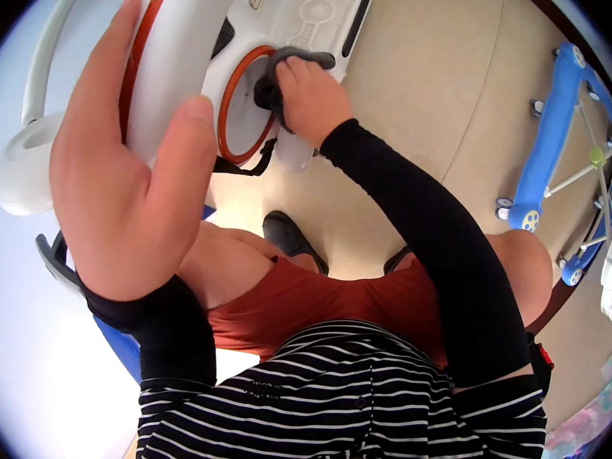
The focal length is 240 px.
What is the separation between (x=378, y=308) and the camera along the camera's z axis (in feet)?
1.359

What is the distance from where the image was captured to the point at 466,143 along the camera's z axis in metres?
0.464

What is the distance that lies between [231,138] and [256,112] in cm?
6.7

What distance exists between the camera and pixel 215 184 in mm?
690

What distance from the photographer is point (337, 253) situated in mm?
686

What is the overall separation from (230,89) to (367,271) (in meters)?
0.608

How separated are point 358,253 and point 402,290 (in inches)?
11.50

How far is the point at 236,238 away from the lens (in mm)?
372

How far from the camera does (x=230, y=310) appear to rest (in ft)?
1.047

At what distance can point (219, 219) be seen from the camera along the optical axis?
0.730 meters

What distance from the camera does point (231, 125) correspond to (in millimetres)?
387

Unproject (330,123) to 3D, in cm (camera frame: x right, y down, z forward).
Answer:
(3.2, -13.8, 28.2)

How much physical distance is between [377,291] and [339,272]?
27.4cm

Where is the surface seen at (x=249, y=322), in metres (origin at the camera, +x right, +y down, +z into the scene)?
(-0.088, 0.145, 0.339)

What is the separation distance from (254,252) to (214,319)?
123 millimetres

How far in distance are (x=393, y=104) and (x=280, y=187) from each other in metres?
0.371

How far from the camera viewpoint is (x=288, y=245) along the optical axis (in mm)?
640

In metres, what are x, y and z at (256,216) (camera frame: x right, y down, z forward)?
(-0.147, -0.039, 0.695)
